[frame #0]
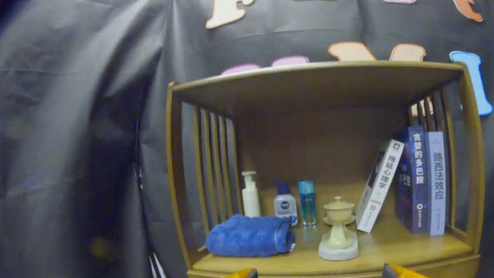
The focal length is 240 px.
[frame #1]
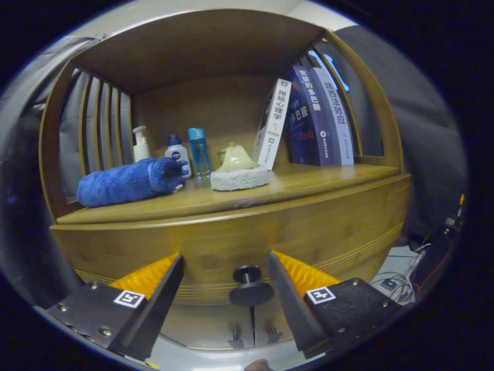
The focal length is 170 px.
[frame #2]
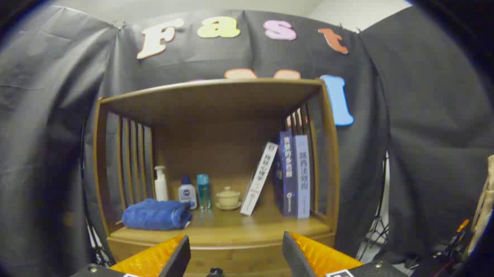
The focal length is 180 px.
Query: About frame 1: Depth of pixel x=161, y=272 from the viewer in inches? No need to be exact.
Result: 4 in
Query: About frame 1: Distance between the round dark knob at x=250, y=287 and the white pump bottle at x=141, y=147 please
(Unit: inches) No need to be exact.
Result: 17 in
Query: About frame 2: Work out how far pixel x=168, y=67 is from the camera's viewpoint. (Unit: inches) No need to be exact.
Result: 31 in
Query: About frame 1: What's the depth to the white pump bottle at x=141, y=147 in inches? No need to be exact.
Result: 15 in
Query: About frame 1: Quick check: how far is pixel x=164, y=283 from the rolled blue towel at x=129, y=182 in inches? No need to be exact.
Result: 7 in
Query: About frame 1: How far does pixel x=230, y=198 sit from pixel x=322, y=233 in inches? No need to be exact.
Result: 4 in
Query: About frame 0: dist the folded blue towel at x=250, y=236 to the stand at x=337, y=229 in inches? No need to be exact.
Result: 7 in
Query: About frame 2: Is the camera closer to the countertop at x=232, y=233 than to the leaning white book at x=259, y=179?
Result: yes
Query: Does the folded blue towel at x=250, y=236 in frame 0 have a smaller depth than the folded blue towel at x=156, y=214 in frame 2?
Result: no
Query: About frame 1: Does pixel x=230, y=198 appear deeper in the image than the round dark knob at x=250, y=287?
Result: yes
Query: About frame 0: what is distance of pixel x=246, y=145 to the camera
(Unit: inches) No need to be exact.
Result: 31 in
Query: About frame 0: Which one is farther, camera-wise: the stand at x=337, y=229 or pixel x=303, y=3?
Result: pixel x=303, y=3
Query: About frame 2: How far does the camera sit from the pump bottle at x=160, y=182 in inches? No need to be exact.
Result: 23 in
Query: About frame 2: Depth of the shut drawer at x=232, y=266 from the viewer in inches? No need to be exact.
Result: 11 in
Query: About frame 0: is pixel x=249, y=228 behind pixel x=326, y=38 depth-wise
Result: no
